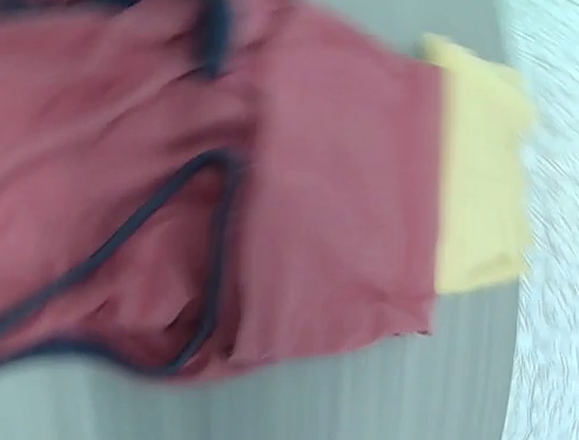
<question>Estimate the camera's range to the spot at pixel 566,237. No need to be exact. Spell it out.</question>
<answer>fifty-seven centimetres</answer>
<question>What's the z-distance of the spot at pixel 552,96 from the camera? No need to be exact. Spell it out.</question>
<answer>fifty-seven centimetres</answer>
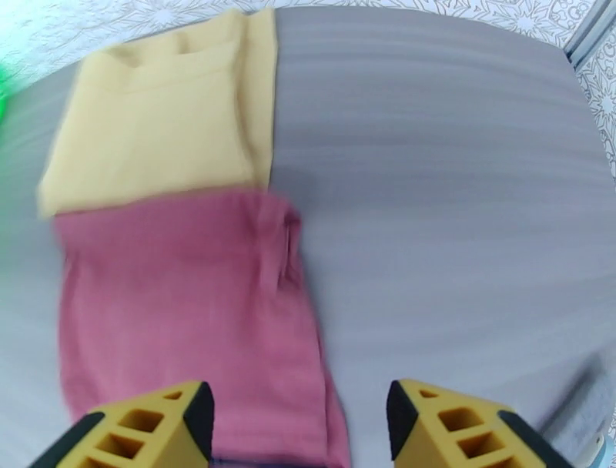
<question>Estimate the camera's range to the spot at pixel 451,351. No need to be exact. Spell it out.</question>
<answer>twenty-two centimetres</answer>
<question>What's the z-distance of the spot at pixel 226,157 from the camera? No need to be exact. Spell it out.</question>
<answer>twenty-three centimetres</answer>
